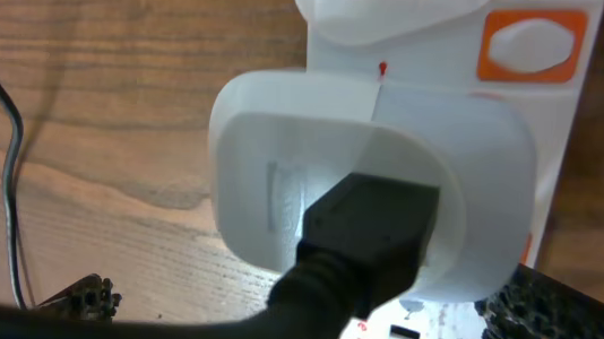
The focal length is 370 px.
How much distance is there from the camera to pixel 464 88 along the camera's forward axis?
0.09 metres

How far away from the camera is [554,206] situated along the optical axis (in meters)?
0.12

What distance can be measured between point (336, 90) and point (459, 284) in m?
0.04

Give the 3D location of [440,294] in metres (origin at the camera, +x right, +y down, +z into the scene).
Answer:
(0.027, 0.025, 0.075)

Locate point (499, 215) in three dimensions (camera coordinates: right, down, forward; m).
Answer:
(0.034, 0.008, 0.065)

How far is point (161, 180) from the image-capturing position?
0.17m

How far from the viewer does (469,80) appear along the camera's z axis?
0.09 metres

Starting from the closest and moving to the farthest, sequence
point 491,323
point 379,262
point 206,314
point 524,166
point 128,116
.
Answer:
point 379,262
point 524,166
point 491,323
point 128,116
point 206,314

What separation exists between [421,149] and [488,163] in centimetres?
1.2

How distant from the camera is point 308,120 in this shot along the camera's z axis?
71mm

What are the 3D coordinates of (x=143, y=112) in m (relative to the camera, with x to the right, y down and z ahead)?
(-0.071, -0.026, 0.159)

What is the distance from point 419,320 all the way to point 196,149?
10.5 cm

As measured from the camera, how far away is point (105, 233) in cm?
19.4

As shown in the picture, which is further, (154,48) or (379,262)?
(154,48)

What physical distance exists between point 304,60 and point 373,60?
4.0 cm

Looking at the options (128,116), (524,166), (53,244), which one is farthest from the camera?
(53,244)

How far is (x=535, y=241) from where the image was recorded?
10.1cm

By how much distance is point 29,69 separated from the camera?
176 millimetres

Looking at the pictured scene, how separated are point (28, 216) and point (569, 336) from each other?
10.29 inches

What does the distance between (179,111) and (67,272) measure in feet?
0.48

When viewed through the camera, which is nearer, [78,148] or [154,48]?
[154,48]

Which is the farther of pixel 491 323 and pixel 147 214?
pixel 147 214

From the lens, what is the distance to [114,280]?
0.20 meters
